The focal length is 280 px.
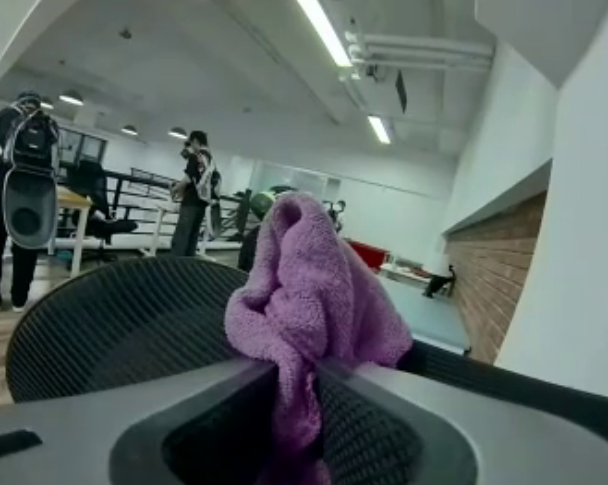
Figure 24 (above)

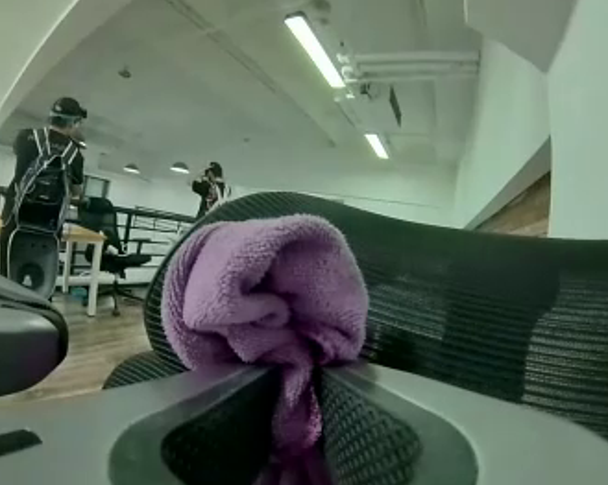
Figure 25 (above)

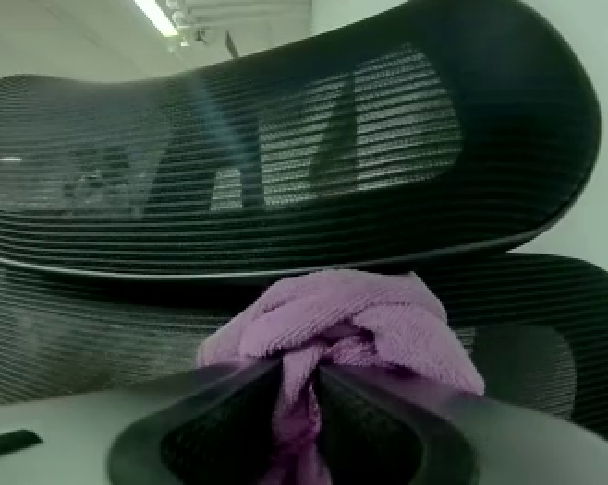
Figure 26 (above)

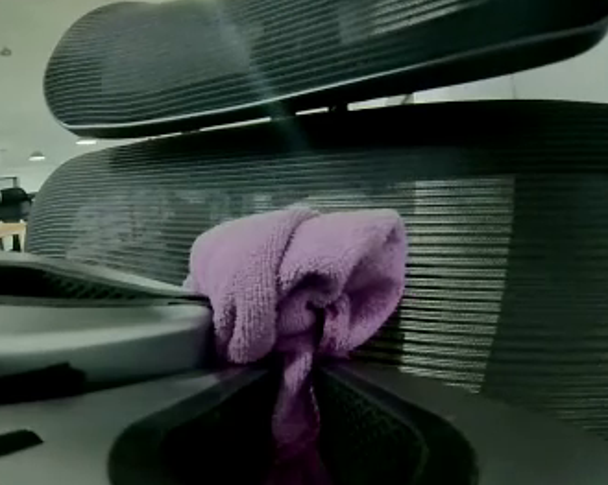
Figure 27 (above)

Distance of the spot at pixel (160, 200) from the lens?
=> Roughly 19.4 cm.
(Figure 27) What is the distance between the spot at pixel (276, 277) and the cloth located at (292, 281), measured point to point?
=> Roughly 0.6 cm.
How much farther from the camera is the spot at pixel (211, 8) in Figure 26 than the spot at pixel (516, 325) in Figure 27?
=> 196.4 cm.
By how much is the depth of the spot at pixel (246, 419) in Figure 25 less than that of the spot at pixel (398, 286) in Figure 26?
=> 2.1 cm.
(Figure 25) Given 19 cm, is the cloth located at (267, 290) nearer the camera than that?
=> Yes.
